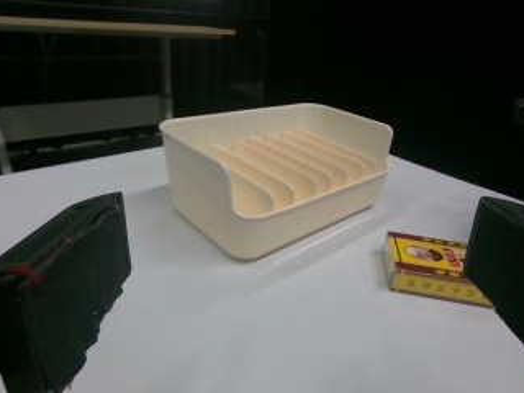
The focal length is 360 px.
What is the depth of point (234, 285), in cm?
28.4
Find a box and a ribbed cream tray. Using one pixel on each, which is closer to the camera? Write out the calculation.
Box: pixel (423, 259), depth ≈ 29.8 cm
Ribbed cream tray: pixel (277, 167), depth ≈ 35.6 cm
Depths: 29.8 < 35.6
Closer to the camera: box
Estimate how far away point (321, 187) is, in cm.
34.4
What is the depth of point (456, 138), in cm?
104.6
